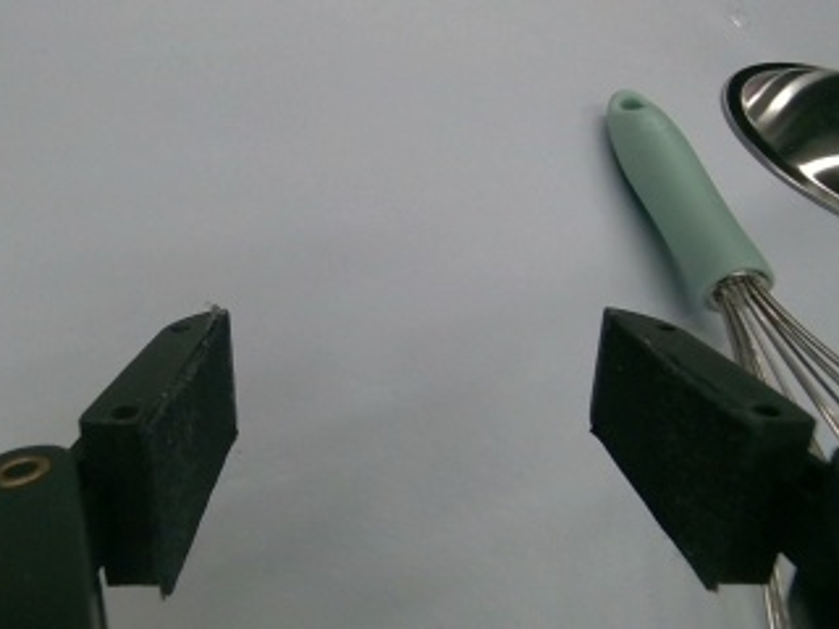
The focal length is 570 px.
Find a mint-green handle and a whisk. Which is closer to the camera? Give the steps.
Mint-green handle: at (714, 250), depth ≈ 17.8 cm
Whisk: at (782, 355), depth ≈ 15.8 cm
Compare the depths: 15.8 < 17.8
Closer to the camera: whisk
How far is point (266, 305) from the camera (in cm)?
17.2
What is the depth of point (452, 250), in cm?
19.7
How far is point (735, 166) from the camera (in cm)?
25.4
